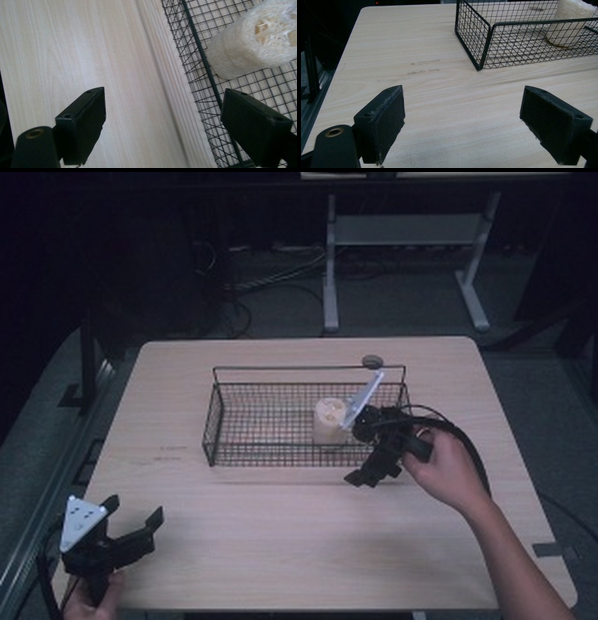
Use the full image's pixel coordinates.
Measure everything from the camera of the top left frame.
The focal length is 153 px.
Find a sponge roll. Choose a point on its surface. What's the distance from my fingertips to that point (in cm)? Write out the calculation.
Where the fingertips would meet: pixel (160, 95), depth: about 11.2 cm
Sponge roll: pixel (252, 42), depth: about 13.6 cm
Forward = object depth - fingertip depth = 13.6 - 11.2 = 2.4 cm
Right of the fingertips: about 8.5 cm
Down from the fingertips: about -4.6 cm
Distance = sqrt(forward^2 + right^2 + down^2) = sqrt(2.4^2 + 8.5^2 + (-4.6)^2) = 10.0 cm
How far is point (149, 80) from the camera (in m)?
0.210
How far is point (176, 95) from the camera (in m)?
0.208
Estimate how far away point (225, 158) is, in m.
0.198
